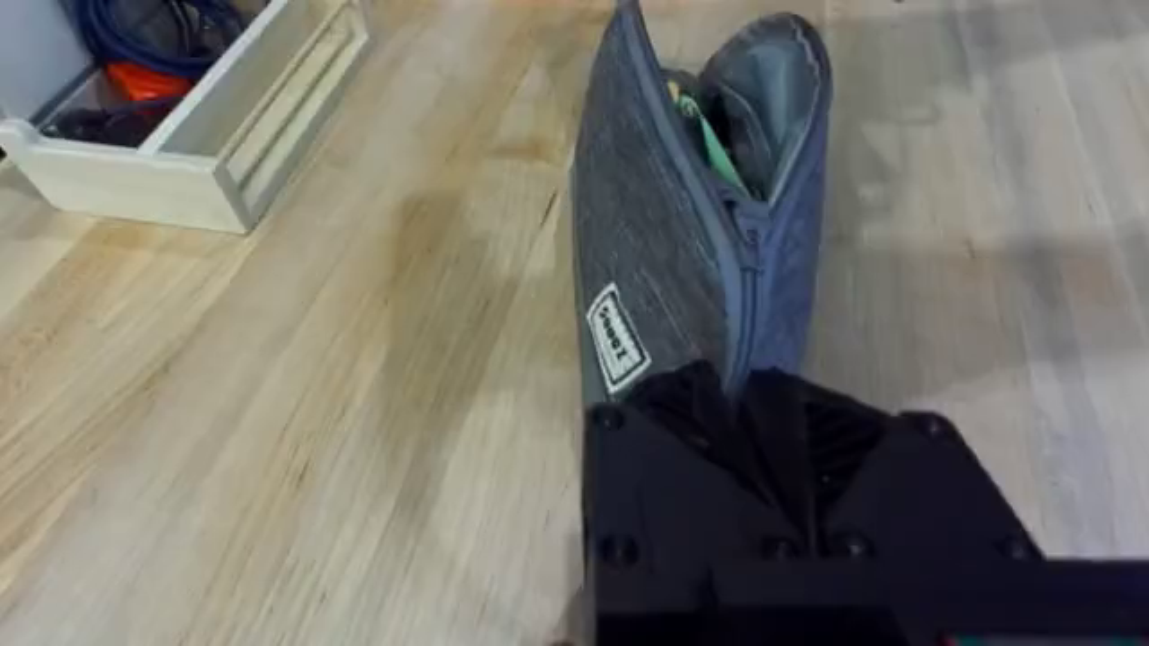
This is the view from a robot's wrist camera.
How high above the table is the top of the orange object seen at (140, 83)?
4.6 centimetres
